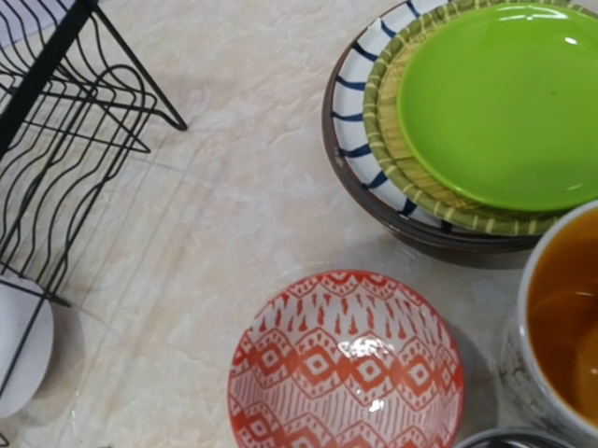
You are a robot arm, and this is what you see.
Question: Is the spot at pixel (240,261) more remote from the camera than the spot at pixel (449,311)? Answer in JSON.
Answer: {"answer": true}

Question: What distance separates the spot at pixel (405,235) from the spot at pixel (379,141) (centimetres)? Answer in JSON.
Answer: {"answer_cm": 6.2}

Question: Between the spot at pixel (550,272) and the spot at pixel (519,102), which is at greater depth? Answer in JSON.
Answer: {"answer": "spot at pixel (519,102)"}

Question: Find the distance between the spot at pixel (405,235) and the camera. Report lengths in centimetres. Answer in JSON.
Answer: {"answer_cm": 29.6}

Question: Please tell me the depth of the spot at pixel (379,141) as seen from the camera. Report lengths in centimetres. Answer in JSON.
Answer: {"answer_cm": 27.7}

